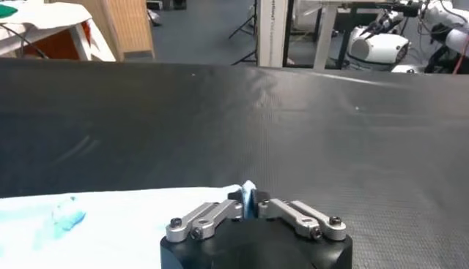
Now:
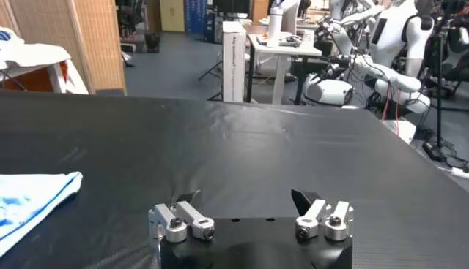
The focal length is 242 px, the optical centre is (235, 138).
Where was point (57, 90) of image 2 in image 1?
[82, 55]
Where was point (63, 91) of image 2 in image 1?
[88, 56]
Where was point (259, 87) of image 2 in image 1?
[296, 45]
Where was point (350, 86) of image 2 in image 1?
[406, 40]
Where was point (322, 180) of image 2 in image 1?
[429, 192]
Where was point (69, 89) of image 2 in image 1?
[94, 54]
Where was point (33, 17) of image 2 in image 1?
out of view
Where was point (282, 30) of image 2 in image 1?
out of view
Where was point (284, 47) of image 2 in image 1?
out of view
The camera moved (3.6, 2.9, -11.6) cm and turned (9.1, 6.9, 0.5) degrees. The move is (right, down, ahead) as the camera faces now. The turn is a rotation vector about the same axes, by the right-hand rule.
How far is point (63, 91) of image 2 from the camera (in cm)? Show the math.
In image 1: (88, 56)
Lens distortion: small
Corrected for the turn = (88, 56) rotated by (-9.1, -6.9, -0.5) degrees = (52, 93)
Parallax in x = 52 - 63 = -11 px
Pixels from centre = 52 - 235 = -183 px
Depth = (focal length * move right - pixels from centre * move ahead) / parallax = (242 * 3.6 - (-183) * (-11.6)) / (-11) = (871.2 - 2122.8) / (-11) = -1251.6 / (-11) = 113.8 cm
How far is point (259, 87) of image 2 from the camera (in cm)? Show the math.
In image 1: (296, 45)
Lens distortion: small
Corrected for the turn = (296, 45) rotated by (-9.1, -6.9, -0.5) degrees = (263, 88)
Parallax in x = 263 - 259 = 4 px, too small to triangulate
Estimated depth ~ 317.9 cm
